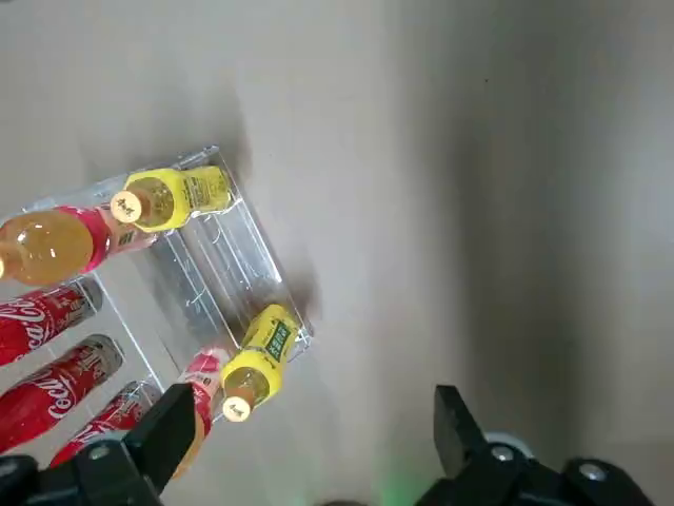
Range to point x=315, y=35?

52.3 cm

depth from camera for point x=93, y=27

53.4 cm

What distance is point x=513, y=435 from the camera at?

64.7 cm

how far point x=582, y=397 from point x=202, y=94

71.3 cm

Point x=454, y=308 is how far from the camera?

60.1 cm

what is distance of point x=414, y=374 to the camera

63.1 cm

